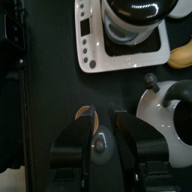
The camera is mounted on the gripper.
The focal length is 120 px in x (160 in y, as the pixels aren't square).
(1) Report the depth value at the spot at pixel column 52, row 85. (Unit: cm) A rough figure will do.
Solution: 24cm
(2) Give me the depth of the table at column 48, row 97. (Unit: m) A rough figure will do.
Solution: 0.23m
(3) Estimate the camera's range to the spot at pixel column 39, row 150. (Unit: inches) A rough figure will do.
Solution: 9in
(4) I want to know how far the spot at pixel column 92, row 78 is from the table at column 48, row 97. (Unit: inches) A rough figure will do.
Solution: 4in
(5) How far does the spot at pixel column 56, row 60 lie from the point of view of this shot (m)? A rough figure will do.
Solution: 0.24m
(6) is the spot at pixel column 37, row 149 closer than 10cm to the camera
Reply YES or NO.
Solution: NO
